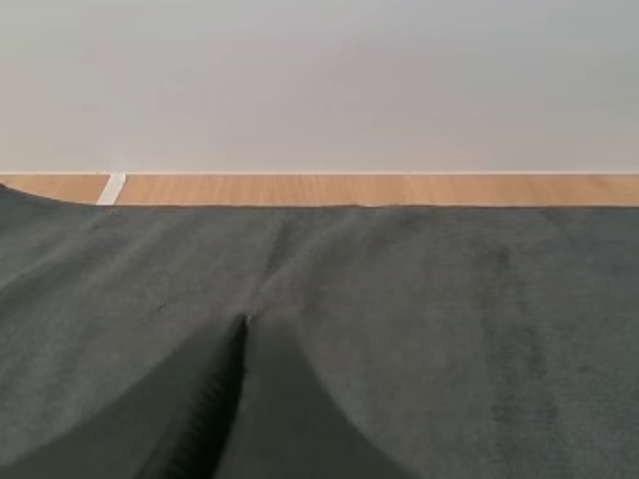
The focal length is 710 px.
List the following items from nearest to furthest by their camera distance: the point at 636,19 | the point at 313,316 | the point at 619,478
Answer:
the point at 619,478 → the point at 313,316 → the point at 636,19

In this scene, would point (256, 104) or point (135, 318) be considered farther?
point (256, 104)

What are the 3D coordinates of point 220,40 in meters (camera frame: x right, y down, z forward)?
(-0.064, -0.128, 0.444)

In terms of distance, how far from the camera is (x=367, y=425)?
0.303 metres

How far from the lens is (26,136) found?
485mm

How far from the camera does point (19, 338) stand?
13.78 inches

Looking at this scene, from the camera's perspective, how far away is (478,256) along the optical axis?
1.326 ft

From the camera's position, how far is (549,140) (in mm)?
481

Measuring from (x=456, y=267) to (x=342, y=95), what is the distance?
0.144 m

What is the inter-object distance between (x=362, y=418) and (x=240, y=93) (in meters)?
0.245

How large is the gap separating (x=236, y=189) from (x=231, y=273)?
102 mm

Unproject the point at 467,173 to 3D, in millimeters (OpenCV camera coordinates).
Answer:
(104, -47, 496)

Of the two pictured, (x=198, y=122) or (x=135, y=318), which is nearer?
(x=135, y=318)

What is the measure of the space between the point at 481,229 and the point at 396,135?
0.095 meters

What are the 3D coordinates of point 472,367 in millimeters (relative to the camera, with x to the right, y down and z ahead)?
(70, 58, 330)

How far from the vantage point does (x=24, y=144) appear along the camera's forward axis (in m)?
0.487

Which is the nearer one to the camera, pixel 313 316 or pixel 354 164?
pixel 313 316

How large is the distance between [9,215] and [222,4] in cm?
18.8

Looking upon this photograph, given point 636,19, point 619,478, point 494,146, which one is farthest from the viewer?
point 494,146

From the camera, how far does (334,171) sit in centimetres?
49.7

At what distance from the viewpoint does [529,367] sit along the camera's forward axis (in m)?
0.330

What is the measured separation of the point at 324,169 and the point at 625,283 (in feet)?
0.692

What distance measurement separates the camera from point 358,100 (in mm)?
466
